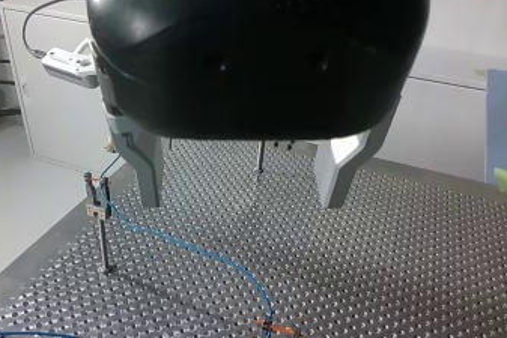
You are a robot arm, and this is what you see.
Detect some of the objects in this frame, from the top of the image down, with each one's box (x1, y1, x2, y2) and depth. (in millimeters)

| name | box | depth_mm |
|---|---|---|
| white cabinet | [378, 78, 486, 182] | 1322 |
| blue tube | [107, 201, 275, 321] | 726 |

